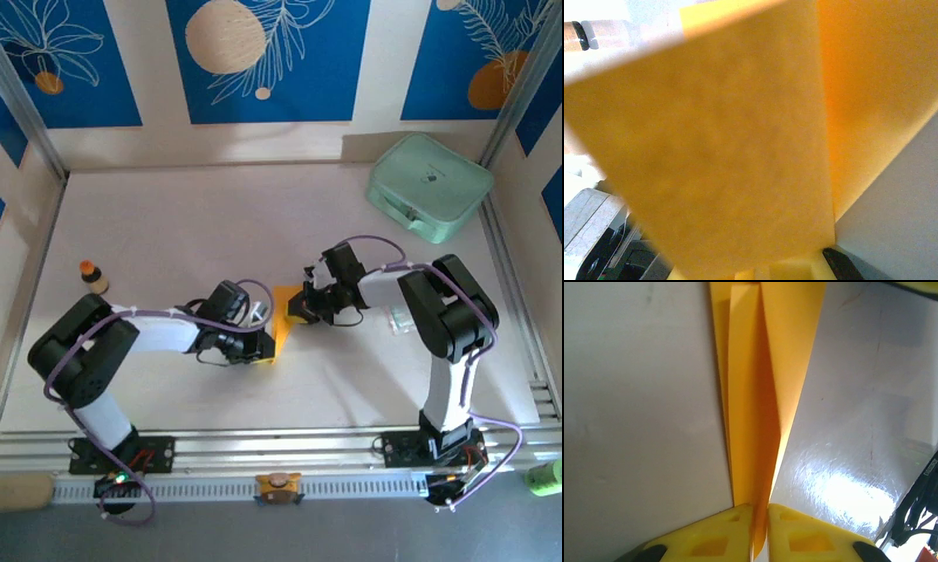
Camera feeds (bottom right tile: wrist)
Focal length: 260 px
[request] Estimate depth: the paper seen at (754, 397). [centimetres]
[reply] It's about 7.7 cm away.
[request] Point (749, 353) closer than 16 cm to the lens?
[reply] Yes
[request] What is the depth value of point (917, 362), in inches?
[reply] Roughly 7.2 in from the viewpoint.
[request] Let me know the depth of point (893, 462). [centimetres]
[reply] Roughly 21.8 cm.
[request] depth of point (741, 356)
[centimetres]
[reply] That's 6.9 cm.
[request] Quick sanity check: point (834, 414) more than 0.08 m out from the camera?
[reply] Yes
